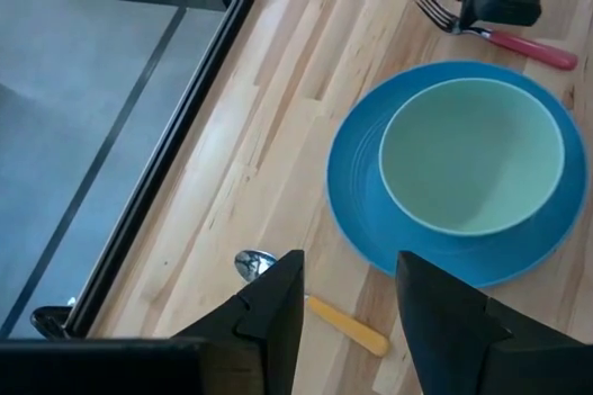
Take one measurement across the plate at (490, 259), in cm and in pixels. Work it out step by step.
Physical size ≈ 24.8 cm
Edges: (330, 155), (585, 189)
Size in pixels = √((585 − 330)² + (189 − 155)²) = 257 px
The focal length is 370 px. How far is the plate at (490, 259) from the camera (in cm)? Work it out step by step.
Distance = focal length × physical size ÷ size in pixels = 370 × 24.8 ÷ 257 = 35.7 cm
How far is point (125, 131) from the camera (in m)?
1.932
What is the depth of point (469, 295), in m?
0.075
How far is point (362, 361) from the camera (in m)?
0.362
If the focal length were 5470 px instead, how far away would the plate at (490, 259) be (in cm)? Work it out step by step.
Distance = focal length × physical size ÷ size in pixels = 5470 × 24.8 ÷ 257 = 527.8 cm
